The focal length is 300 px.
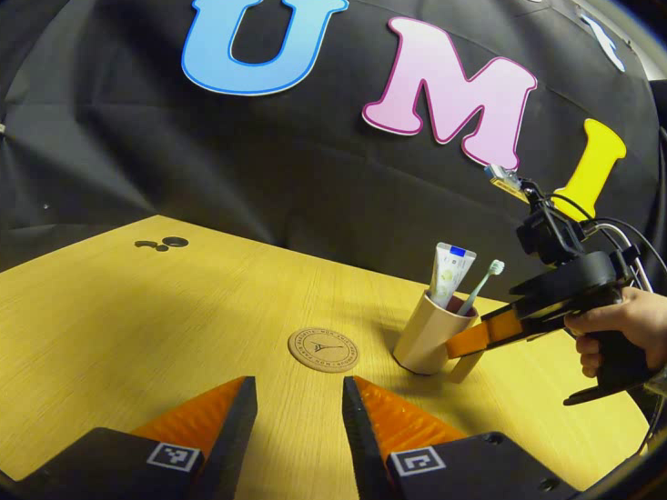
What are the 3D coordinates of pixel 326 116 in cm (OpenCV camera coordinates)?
(-0.9, -28.3, 49.4)

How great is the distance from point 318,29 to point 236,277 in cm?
55.2

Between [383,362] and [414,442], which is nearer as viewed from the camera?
[414,442]

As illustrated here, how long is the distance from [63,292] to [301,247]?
0.492 metres

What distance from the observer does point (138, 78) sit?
416 millimetres

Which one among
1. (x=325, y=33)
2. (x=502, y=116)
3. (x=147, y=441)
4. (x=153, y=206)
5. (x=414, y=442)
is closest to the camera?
(x=147, y=441)

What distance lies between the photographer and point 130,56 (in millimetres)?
385

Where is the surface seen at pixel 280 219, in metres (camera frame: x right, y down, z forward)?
(-0.114, -0.076, 0.623)

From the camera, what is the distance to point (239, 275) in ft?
1.563

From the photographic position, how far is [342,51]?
0.427 m

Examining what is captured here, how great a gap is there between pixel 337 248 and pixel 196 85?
1.648 feet

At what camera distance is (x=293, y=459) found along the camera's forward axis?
16.8 cm

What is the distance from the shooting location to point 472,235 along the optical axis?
602 millimetres

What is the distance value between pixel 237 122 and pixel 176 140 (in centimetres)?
14.8

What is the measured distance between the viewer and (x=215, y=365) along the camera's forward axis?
9.90 inches

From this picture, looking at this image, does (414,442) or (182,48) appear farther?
(182,48)

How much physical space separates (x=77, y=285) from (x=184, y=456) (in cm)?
35.8

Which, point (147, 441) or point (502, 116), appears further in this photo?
point (502, 116)

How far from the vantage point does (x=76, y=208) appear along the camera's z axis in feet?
1.588

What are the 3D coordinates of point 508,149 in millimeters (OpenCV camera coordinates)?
(373, -236, 500)

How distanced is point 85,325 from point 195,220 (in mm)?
450

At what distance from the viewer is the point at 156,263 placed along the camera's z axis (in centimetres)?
41.3

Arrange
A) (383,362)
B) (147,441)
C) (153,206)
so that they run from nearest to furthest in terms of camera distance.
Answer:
(147,441)
(383,362)
(153,206)
